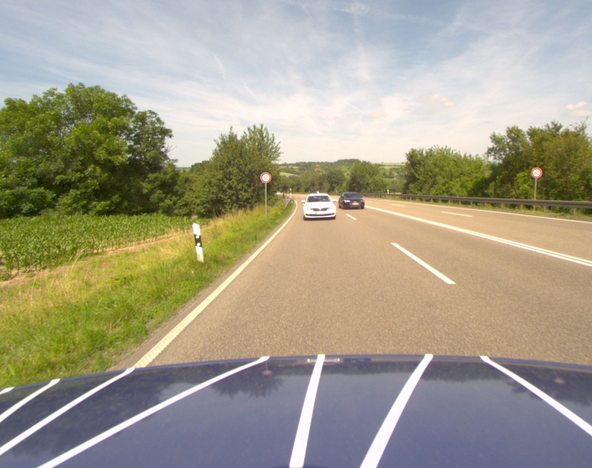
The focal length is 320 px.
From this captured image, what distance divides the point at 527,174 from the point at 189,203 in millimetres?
31867

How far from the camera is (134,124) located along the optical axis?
2804cm

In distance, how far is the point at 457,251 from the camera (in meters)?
8.22

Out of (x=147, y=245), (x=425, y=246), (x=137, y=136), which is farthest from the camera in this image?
(x=137, y=136)

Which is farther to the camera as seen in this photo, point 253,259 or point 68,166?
point 68,166

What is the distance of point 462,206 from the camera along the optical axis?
25.0 m

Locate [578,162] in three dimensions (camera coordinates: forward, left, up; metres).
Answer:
(18.81, -18.43, 4.57)

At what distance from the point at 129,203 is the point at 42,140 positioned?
28.7ft

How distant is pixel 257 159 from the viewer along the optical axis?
97.1 ft

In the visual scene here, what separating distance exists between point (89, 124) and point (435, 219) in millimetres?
30275

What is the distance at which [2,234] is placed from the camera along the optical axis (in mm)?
16022

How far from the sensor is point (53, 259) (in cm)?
1152

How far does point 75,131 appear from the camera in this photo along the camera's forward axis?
81.2 feet

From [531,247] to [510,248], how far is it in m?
0.81

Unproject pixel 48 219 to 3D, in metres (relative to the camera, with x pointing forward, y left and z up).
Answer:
(22.17, 15.96, 1.10)

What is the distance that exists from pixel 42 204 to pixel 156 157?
32.1 ft

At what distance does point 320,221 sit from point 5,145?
2539 centimetres

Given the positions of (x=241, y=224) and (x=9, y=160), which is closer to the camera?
(x=241, y=224)

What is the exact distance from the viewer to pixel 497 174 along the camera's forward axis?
24781 mm

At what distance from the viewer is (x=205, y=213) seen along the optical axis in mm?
33642

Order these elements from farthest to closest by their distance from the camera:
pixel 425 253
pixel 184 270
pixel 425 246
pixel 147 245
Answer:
1. pixel 147 245
2. pixel 425 246
3. pixel 425 253
4. pixel 184 270

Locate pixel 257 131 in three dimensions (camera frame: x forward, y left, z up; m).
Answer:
(35.88, 4.26, 11.76)
